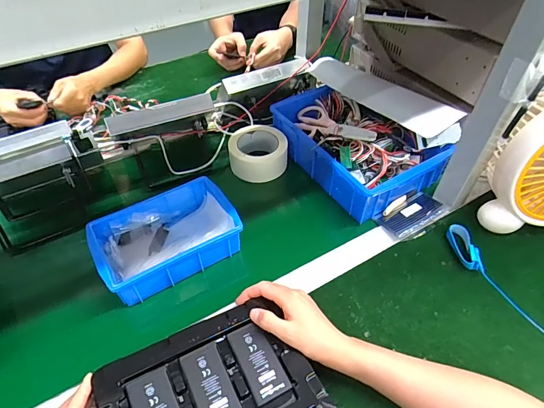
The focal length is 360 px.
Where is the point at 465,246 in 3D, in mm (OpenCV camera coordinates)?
(298, 65, 556)

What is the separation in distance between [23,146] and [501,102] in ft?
2.272

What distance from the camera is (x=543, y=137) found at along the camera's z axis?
0.472 m

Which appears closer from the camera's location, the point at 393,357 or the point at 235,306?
the point at 393,357

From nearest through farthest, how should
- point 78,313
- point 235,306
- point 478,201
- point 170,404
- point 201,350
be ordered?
point 170,404, point 201,350, point 235,306, point 78,313, point 478,201

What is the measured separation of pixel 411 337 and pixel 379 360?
0.094 m

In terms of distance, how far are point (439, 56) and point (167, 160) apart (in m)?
0.535

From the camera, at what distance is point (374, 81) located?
2.295 ft

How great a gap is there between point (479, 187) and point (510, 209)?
11.2cm

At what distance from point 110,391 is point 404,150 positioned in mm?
545

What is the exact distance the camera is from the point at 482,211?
1.891ft

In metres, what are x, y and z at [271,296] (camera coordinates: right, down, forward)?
(-0.001, 0.116, 0.453)

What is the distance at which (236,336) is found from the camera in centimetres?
43.9

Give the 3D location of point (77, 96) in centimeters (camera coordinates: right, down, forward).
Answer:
(-41.0, -22.5, 76.5)

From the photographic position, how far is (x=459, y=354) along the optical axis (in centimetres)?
46.1

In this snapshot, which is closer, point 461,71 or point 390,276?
point 390,276

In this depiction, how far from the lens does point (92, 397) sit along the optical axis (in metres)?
0.392

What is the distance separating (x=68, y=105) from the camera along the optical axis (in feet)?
2.489

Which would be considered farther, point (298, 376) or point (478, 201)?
point (478, 201)

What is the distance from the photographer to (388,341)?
0.473m

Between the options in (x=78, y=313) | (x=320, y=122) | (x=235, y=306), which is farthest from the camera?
(x=320, y=122)

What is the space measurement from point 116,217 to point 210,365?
278mm

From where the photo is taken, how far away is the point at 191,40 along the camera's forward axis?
1.273 m
